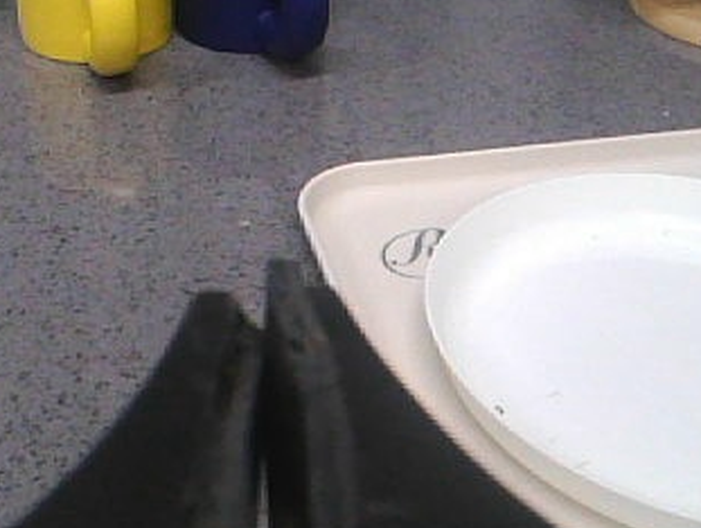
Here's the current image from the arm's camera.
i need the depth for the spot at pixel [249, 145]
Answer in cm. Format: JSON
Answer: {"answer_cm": 51.6}
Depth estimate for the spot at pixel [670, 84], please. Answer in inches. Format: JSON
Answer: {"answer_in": 22.8}
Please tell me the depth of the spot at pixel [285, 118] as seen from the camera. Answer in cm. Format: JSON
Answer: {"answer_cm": 53.8}
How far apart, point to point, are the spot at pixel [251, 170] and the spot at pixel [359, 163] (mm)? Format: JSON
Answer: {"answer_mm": 50}
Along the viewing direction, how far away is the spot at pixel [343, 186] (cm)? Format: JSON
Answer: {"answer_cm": 47.5}
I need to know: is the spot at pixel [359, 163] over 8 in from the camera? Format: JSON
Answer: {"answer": true}
